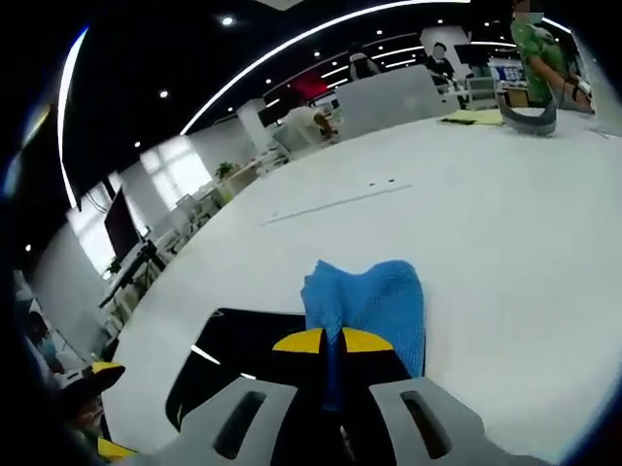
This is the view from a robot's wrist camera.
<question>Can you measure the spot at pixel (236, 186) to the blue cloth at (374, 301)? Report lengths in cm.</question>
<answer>357.3 centimetres</answer>
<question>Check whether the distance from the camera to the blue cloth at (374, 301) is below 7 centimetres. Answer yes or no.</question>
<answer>No</answer>
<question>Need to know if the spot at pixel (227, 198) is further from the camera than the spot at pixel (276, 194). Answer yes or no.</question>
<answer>Yes</answer>
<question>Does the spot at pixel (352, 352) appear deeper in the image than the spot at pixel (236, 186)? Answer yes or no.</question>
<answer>No</answer>
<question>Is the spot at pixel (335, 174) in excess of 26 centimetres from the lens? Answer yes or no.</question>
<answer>Yes</answer>
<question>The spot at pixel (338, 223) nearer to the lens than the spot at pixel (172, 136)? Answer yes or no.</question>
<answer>Yes</answer>
